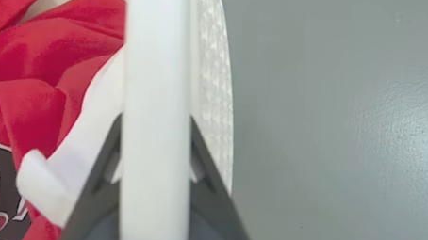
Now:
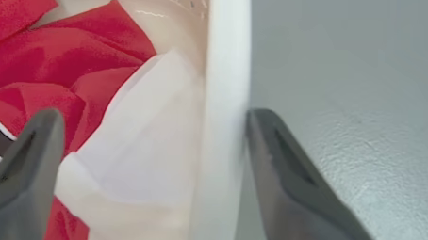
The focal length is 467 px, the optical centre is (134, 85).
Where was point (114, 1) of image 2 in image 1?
out of view
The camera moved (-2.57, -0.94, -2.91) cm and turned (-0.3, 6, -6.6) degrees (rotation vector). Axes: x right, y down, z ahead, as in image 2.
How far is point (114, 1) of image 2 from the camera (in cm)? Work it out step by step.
Match in image 1: out of view, so can't triangulate
Depth ≈ 27.2 cm
